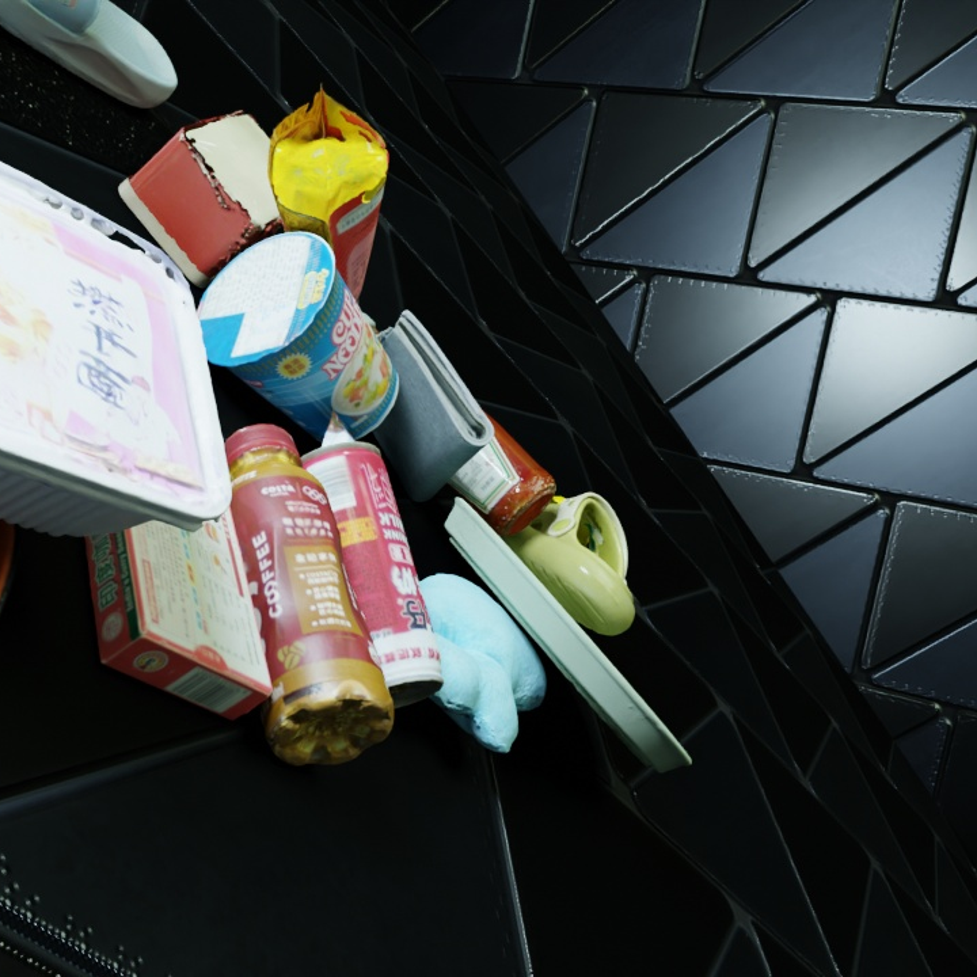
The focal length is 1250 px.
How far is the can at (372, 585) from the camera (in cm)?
64.6
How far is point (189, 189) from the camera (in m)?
0.809
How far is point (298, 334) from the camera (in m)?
0.715
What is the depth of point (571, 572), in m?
0.886
